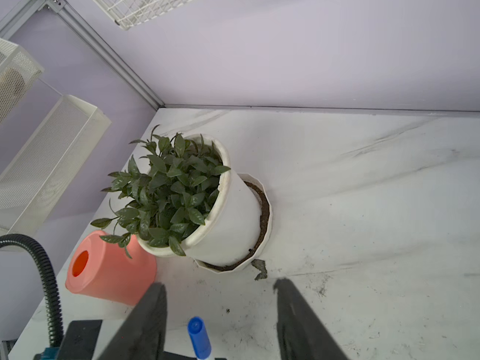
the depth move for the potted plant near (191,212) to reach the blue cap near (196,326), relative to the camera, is closer
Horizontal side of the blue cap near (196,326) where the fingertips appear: right
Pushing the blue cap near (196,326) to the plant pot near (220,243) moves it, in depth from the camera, farther
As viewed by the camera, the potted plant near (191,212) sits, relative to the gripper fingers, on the left.
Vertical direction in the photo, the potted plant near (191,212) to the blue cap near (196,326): down.
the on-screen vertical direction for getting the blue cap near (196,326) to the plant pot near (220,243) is up
